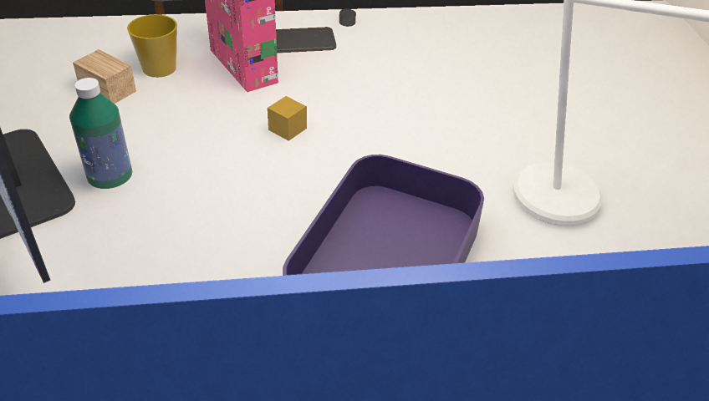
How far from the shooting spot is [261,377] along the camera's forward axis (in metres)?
0.670

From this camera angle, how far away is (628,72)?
4.354 ft

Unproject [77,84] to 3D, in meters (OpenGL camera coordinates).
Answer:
(-0.369, 0.154, -0.959)

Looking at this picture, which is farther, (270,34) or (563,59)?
(270,34)

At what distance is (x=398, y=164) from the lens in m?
1.026

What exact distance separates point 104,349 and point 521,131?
2.573 feet

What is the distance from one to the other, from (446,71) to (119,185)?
0.609 metres

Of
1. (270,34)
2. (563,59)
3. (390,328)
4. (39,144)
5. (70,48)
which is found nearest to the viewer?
(390,328)

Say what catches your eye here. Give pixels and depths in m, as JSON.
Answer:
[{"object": "block", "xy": [107, 74], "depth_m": 1.169}, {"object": "bottle", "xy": [99, 137], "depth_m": 0.983}, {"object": "cup", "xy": [155, 49], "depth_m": 1.214}]

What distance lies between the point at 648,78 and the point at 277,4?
54.35 inches

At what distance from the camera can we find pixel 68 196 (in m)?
1.014

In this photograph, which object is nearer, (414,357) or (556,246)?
(414,357)

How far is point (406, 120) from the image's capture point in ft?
3.911

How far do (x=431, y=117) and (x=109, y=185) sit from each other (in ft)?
1.705

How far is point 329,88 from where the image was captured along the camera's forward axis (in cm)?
125.5

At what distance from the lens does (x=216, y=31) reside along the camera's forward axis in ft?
4.158

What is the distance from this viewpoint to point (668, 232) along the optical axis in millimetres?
1017

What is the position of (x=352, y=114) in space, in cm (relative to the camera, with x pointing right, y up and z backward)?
(-0.3, 14.4, -120.1)
